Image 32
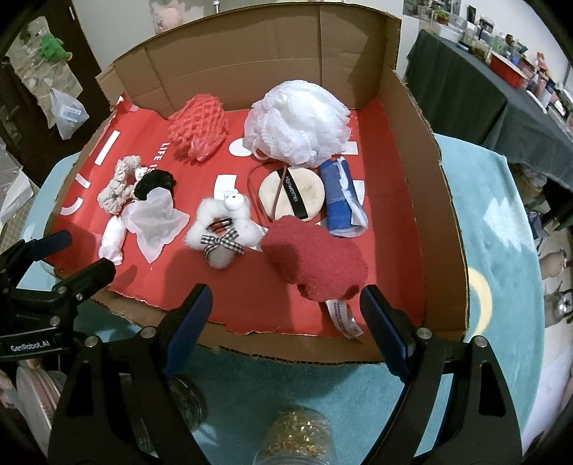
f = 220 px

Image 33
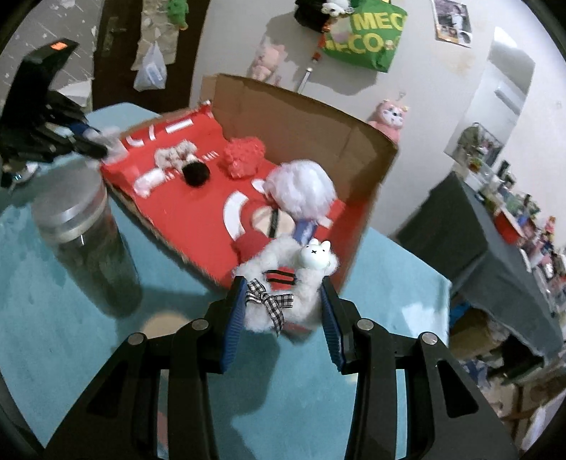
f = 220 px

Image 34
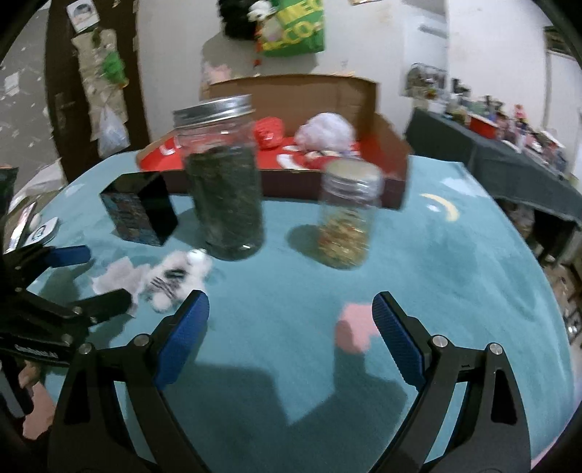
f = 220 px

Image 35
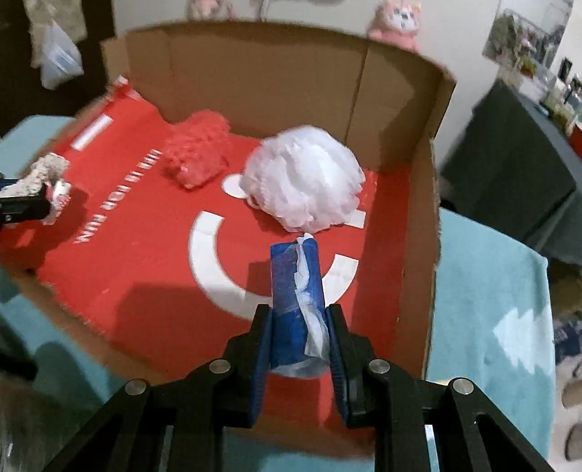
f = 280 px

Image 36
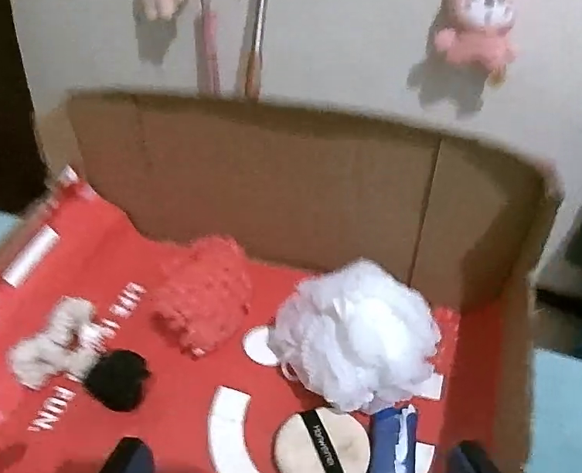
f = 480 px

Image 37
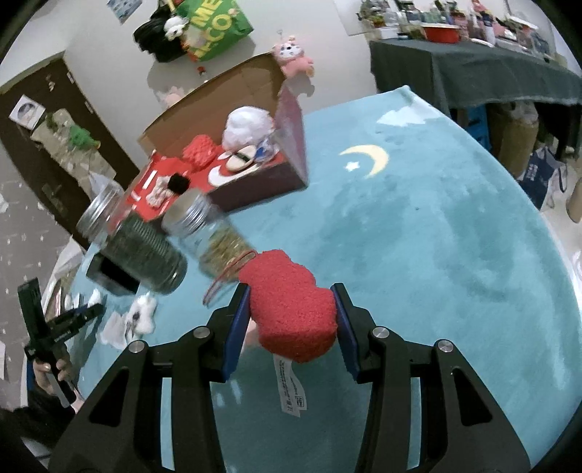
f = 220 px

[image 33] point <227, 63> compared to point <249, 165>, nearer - point <249, 165>
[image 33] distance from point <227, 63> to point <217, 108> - 1.164 metres
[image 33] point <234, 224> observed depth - 0.264 metres
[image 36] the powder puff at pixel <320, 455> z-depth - 0.238 metres
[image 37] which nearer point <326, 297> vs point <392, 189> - point <326, 297>
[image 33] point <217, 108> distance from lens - 0.377 metres
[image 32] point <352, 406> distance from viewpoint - 0.109 metres
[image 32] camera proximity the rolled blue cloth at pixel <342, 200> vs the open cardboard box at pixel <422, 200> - the open cardboard box
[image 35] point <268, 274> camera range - 0.205 metres
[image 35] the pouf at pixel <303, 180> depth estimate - 0.192 metres
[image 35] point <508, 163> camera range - 0.598 metres
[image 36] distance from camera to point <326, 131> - 0.292 metres
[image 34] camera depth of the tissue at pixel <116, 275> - 0.147 metres
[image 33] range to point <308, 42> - 0.855 metres
